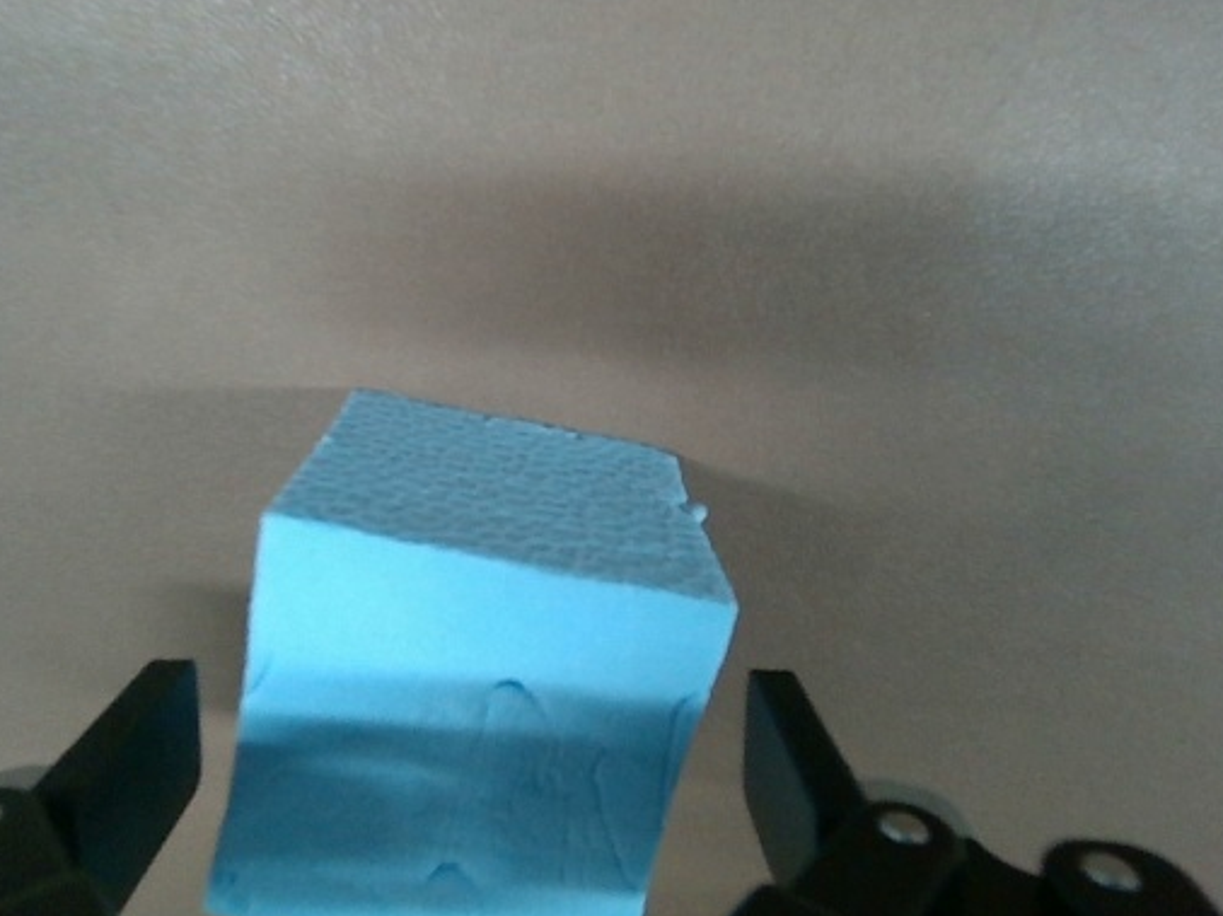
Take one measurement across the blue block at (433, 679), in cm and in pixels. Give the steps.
Actual span ≈ 5.8 cm
Edges: (246, 652), (698, 718)
Span in the image = √((698 − 246)² + (718 − 652)²) = 457 px
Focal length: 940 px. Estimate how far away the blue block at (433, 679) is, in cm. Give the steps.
Distance from the camera = focal length × actual span ÷ span in the image = 940 × 5.8 ÷ 457 = 11.9 cm
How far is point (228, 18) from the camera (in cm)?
15.6
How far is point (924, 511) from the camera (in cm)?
17.6
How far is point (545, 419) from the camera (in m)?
0.172
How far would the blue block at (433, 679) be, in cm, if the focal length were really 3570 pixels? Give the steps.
Distance from the camera = focal length × actual span ÷ span in the image = 3570 × 5.8 ÷ 457 = 45.3 cm
